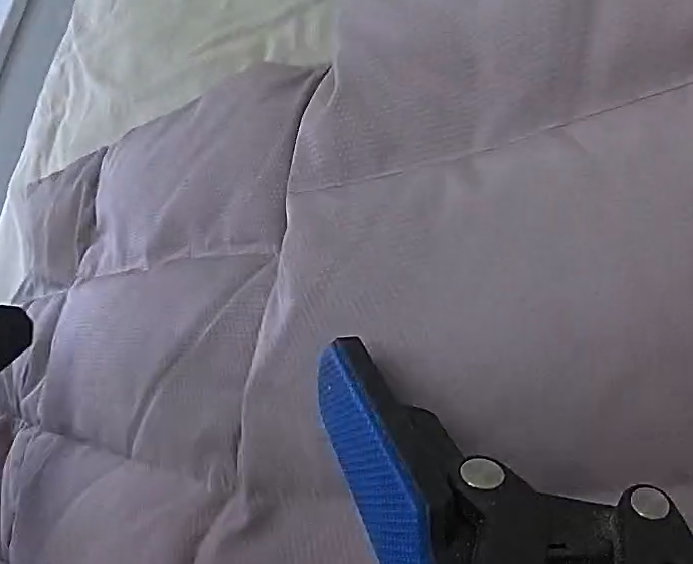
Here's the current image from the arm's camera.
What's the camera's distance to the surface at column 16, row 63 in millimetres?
1316
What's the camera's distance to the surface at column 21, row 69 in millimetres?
1325
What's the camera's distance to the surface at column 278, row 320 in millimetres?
158
